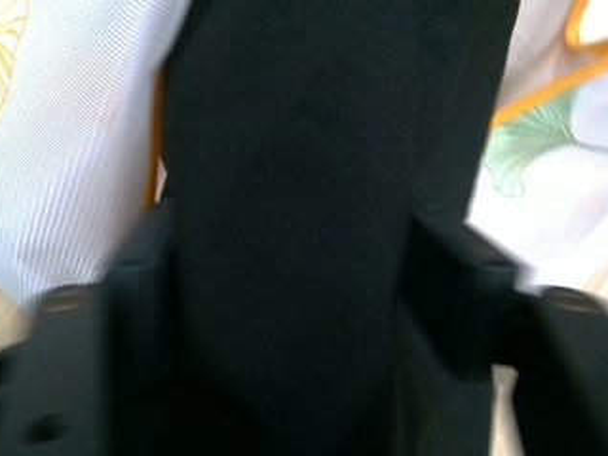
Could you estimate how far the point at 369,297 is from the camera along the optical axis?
8.5 centimetres

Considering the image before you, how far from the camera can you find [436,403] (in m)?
0.083

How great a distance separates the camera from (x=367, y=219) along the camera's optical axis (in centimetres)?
8.7

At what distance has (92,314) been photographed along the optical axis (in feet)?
0.204

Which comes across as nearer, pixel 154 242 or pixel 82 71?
pixel 154 242

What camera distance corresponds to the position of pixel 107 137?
0.447 feet

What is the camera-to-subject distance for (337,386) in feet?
0.265

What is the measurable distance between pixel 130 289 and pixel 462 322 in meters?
0.061

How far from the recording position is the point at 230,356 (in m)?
0.079

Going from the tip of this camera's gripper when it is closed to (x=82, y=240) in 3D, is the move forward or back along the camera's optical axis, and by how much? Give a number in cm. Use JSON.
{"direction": "forward", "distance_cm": 2.2}

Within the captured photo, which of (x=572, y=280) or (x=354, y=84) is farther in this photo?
(x=572, y=280)

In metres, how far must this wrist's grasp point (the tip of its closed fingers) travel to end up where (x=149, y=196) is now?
0.061

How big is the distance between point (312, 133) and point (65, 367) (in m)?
0.061

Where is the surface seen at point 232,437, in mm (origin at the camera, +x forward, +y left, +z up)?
(79, 14, -41)

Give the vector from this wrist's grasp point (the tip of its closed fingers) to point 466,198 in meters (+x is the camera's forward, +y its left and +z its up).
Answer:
(0.044, -0.059, 0.013)

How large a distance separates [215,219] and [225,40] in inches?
1.60

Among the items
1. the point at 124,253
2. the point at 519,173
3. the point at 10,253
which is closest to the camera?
the point at 124,253

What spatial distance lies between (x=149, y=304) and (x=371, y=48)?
0.229ft

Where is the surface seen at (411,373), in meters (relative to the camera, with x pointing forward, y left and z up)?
(0.086, -0.022, -0.030)

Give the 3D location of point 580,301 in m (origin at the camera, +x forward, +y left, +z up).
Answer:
(0.074, -0.047, -0.012)

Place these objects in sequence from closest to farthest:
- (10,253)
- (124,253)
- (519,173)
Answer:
(124,253) → (10,253) → (519,173)

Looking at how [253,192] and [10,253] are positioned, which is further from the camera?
[10,253]

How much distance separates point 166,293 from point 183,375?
1.7 cm

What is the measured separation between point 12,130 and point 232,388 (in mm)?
126

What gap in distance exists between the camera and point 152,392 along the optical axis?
7.6 centimetres

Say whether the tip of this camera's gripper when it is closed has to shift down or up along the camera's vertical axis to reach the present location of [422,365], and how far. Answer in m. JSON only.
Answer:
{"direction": "down", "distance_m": 0.026}

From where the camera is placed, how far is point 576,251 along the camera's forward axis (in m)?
0.182
